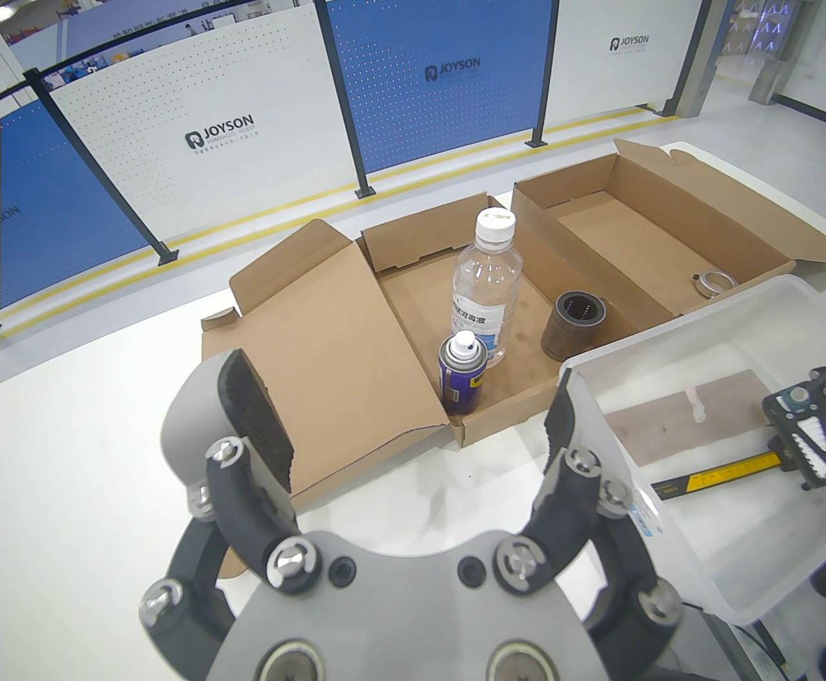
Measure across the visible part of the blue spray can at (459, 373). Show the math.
True span: about 4.0 cm
Endpoints: (439, 373), (484, 373)
Span in the image = 484 - 439 = 45 px
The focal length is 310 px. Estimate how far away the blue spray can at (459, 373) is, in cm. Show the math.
Distance from the camera = focal length * true span / span in the image = 310 * 4.0 / 45 = 27.6 cm
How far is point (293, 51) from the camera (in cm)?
158.3
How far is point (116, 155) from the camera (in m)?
1.620
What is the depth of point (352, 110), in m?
1.897
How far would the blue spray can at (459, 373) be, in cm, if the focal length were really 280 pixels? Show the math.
Distance from the camera = focal length * true span / span in the image = 280 * 4.0 / 45 = 24.9 cm
